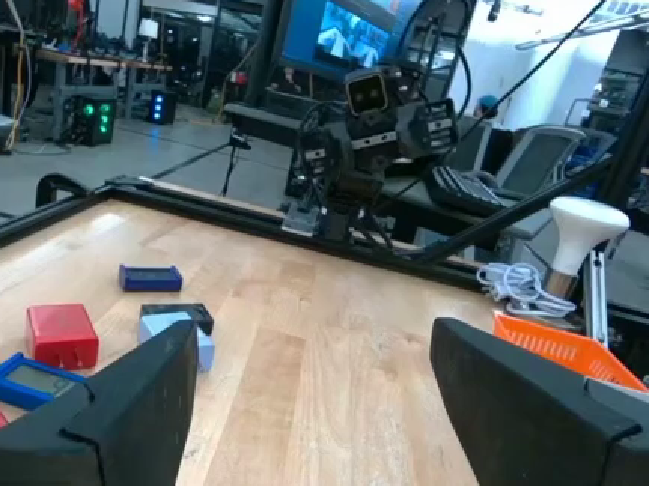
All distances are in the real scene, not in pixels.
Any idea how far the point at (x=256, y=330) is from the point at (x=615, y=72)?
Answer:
178.6 inches
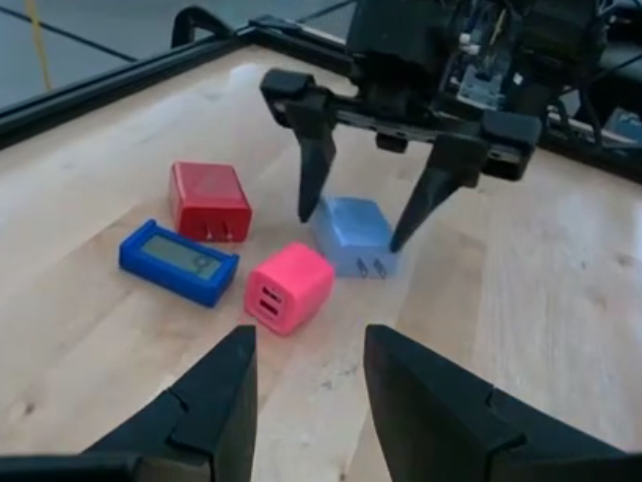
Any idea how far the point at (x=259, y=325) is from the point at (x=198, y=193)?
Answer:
3.8 inches
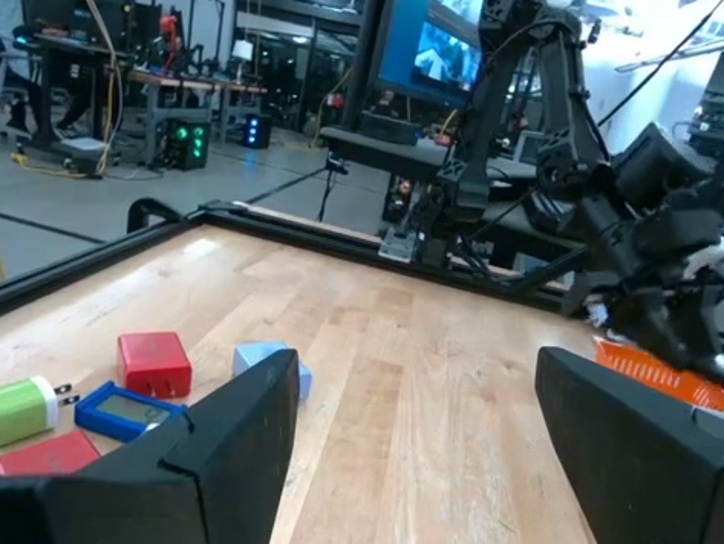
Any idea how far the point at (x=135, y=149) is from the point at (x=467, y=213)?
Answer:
173.6 inches
